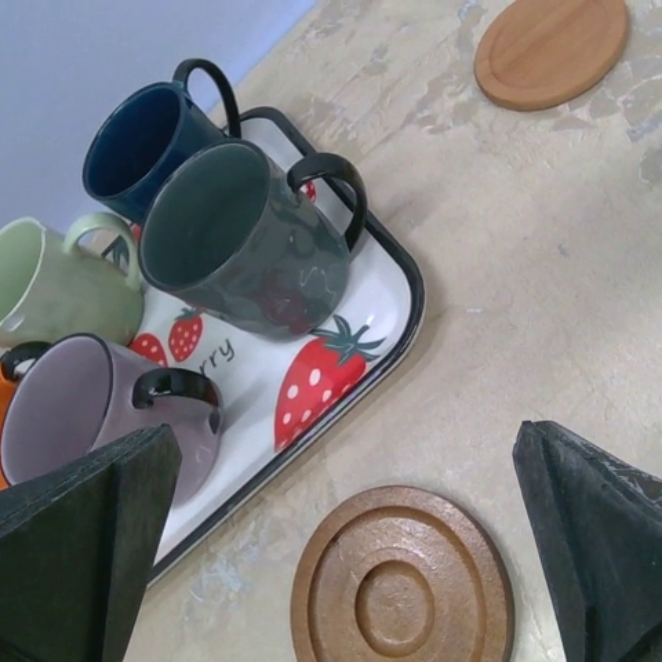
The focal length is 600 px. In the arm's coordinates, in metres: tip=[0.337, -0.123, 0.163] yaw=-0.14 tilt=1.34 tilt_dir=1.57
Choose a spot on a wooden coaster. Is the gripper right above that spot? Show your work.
Wooden coaster: pixel (402, 579)
Going straight down, the gripper lands at: (523, 523)
Error right in the image ≈ -0.059 m
Error up in the image ≈ -0.021 m
Image right, in the arm's axes = (cos(yaw), sin(yaw)) = (cos(-0.14), sin(-0.14)) = (0.990, -0.140)
Image up, in the arm's axes = (-sin(yaw), cos(yaw)) = (0.140, 0.990)
Move = error right · image right + error up · image up = -0.059 · (0.990, -0.140) + (-0.021) · (0.140, 0.990) = (-0.061, -0.013) m
Target = tip + move = (0.337, -0.123) + (-0.061, -0.013) = (0.276, -0.136) m
Distance to move = √((-0.061)² + (-0.013)²) = 0.062 m
Lined up (within 0.02 m)? 0.062 ≥ 0.02, so no
